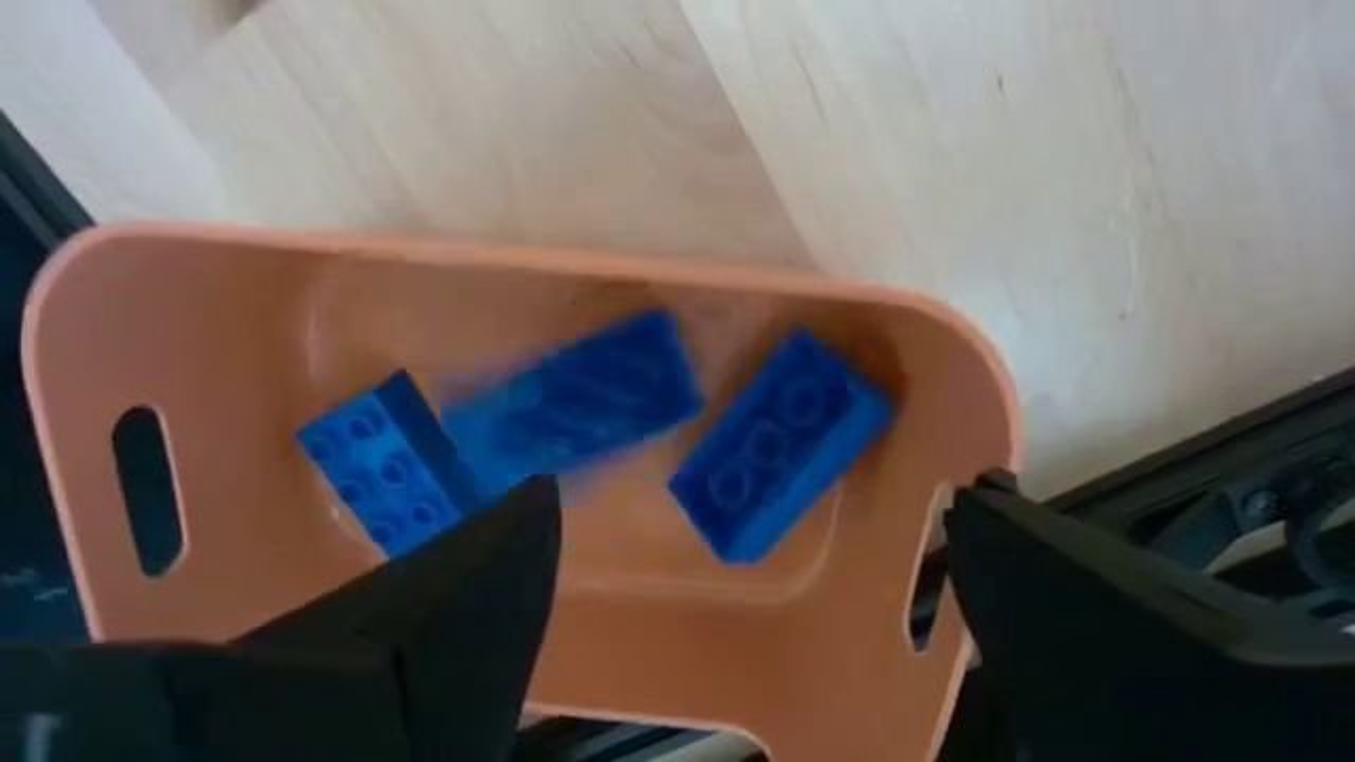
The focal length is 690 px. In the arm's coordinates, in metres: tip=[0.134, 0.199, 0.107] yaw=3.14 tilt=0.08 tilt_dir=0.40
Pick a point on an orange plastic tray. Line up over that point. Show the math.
Orange plastic tray: pixel (530, 286)
Going straight down, the gripper lands at: (741, 309)
Gap right in the picture ~ -0.066 m
Gap up in the picture ~ 0.006 m
Picture right, in the arm's axes = (cos(yaw), sin(yaw)) = (cos(3.14), sin(3.14)) = (-1.000, 0.002)
Picture up, in the arm's axes = (-sin(yaw), cos(yaw)) = (-0.002, -1.000)
Move = gap right * picture right + gap up * picture up = -0.066 * (-1.000, 0.002) + 0.006 * (-0.002, -1.000) = (0.066, -0.006) m
Goal = tip + move = (0.134, 0.199) + (0.066, -0.006) = (0.200, 0.193) m
Length of the move = sqrt(0.066**2 + (-0.006)**2) = 0.066 m
Lined up already (within 0.02 m)? 0.066 >= 0.02, so no
